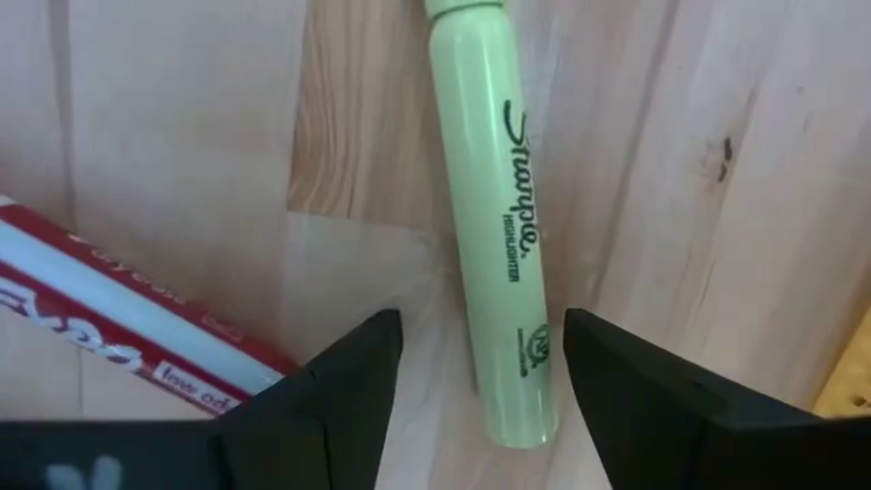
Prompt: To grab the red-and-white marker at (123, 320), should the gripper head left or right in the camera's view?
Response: Left.

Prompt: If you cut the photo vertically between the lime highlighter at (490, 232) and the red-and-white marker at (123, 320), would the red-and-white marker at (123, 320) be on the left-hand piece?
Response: Yes.

